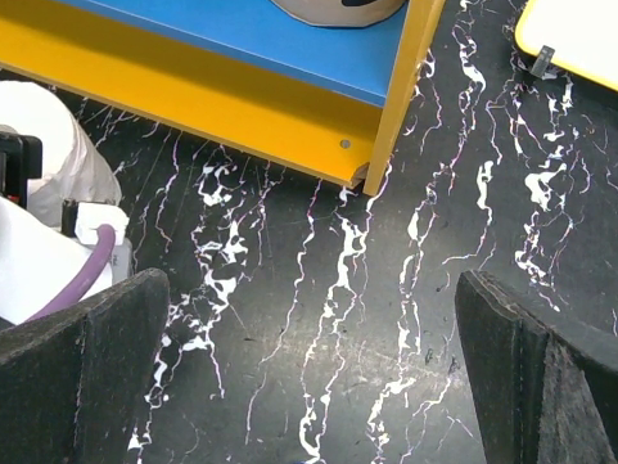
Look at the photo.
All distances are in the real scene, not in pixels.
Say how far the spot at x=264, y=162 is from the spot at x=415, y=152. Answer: 144 mm
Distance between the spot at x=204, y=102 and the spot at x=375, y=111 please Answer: 162 mm
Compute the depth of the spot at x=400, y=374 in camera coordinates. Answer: 402 mm
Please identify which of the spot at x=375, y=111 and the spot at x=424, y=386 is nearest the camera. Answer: The spot at x=424, y=386
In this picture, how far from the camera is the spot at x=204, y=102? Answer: 480 mm
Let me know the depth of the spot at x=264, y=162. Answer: 471 mm
